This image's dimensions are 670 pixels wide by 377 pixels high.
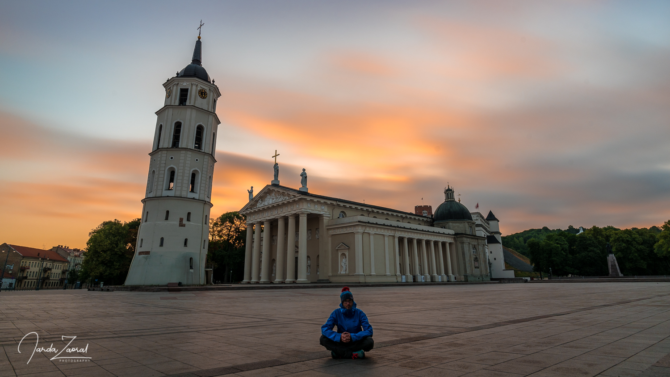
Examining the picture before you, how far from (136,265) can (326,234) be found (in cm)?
2388

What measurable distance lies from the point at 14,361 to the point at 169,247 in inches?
1260

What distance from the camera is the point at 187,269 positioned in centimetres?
3478

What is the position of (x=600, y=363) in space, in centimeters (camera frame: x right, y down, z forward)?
(330, 217, 435)

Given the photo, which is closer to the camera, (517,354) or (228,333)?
(517,354)

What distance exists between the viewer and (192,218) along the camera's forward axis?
119ft

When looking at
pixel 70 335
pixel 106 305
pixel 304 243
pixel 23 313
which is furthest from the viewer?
pixel 304 243

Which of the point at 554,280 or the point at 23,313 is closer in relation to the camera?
the point at 23,313

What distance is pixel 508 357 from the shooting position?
483 cm

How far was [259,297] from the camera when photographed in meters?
20.7

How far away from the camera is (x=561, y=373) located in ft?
13.0

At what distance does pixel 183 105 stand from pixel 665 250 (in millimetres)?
82149

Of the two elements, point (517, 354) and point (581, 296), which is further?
point (581, 296)

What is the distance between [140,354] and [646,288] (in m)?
31.9

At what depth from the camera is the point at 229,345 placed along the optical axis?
6051mm

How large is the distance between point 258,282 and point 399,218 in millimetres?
26955

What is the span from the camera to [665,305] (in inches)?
465

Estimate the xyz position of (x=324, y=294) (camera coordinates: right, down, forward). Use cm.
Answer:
(-71, 742, 2459)

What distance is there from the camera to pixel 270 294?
24.6m

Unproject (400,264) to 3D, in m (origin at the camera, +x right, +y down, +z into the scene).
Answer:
(10.26, 11.94, 54.94)

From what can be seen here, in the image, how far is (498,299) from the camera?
16734 mm

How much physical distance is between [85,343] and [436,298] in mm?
16145

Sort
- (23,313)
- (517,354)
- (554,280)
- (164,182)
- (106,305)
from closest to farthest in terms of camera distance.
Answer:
(517,354)
(23,313)
(106,305)
(164,182)
(554,280)
